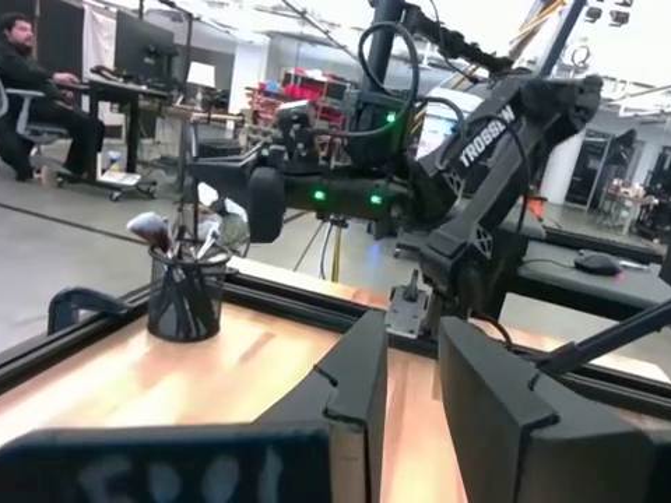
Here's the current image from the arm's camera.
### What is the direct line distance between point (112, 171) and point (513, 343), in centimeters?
about 421.5 cm

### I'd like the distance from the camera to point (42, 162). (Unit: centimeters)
about 400.5 cm

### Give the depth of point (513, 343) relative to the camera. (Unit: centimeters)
about 63.5 cm

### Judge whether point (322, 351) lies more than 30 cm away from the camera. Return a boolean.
true

